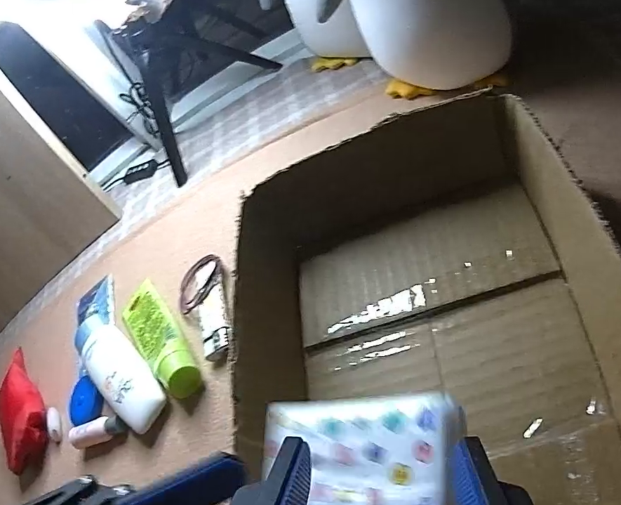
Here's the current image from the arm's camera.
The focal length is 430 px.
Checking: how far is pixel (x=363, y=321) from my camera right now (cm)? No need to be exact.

Close to 25 cm.

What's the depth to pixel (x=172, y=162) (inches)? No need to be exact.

Pixel (x=172, y=162) sits about 18 in away.

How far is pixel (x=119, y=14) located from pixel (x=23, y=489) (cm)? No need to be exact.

Straight line: 52 cm.

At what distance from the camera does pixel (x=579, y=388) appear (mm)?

Looks like 166 mm.

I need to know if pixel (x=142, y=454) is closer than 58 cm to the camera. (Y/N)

Y

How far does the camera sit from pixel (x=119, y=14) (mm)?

Its depth is about 368 mm.

